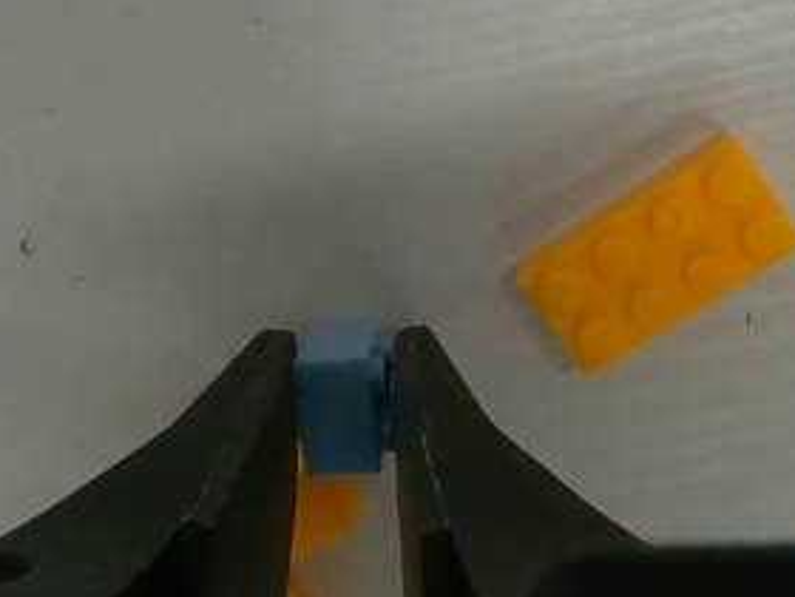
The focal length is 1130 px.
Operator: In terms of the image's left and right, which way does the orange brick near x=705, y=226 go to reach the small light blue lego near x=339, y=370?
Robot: Left.
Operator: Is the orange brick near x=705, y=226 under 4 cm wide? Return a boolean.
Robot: True
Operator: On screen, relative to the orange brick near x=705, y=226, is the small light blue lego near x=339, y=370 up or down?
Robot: Down.
